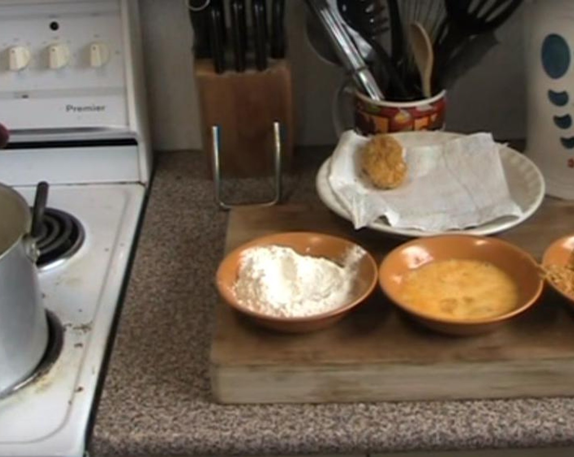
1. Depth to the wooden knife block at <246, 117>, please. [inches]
74.0 inches
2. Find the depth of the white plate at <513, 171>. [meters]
1.807 meters
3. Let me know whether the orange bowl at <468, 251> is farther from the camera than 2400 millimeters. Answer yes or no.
no
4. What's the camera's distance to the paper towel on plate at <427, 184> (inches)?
71.0 inches
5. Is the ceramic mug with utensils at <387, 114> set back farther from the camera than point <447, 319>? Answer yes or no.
yes
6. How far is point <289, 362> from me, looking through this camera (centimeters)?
153.9 centimeters
